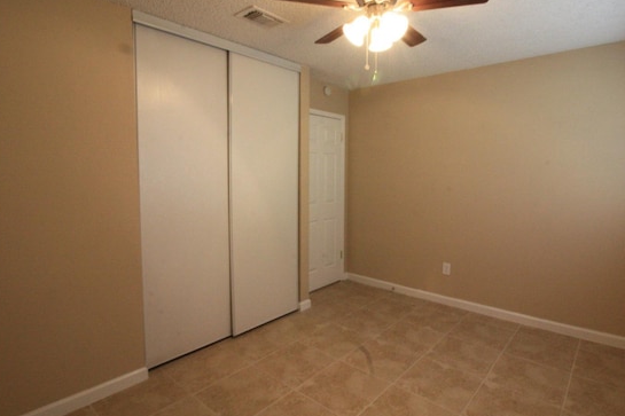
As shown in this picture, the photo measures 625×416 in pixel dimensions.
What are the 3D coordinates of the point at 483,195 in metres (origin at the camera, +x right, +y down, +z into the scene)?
(1.69, -0.13, 3.13)

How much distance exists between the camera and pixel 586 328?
2.66m

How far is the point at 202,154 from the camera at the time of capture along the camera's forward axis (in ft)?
8.42

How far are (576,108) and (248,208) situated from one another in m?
2.89

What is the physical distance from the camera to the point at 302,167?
10.7ft

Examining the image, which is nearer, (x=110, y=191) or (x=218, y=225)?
(x=110, y=191)

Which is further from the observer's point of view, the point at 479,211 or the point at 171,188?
the point at 479,211

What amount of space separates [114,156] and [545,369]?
10.8 ft

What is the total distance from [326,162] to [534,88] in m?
2.22

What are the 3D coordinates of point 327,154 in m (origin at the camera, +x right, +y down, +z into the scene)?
(0.19, -0.66, 3.98)

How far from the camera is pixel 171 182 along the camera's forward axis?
2.42 metres

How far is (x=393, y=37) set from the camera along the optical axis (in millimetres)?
1588

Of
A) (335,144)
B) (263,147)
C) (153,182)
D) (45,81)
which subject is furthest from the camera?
(335,144)

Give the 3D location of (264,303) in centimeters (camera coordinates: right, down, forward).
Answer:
(-44, 88, 308)

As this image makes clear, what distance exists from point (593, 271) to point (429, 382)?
1710mm

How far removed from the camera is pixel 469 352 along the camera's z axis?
101 inches

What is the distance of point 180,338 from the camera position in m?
2.56

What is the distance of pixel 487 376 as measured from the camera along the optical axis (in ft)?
7.37

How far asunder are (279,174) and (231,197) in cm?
55

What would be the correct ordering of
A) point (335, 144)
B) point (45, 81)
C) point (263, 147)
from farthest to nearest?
point (335, 144)
point (263, 147)
point (45, 81)

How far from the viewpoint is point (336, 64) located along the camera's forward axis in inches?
125

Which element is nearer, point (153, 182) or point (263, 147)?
point (153, 182)

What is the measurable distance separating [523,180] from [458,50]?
1.30 metres
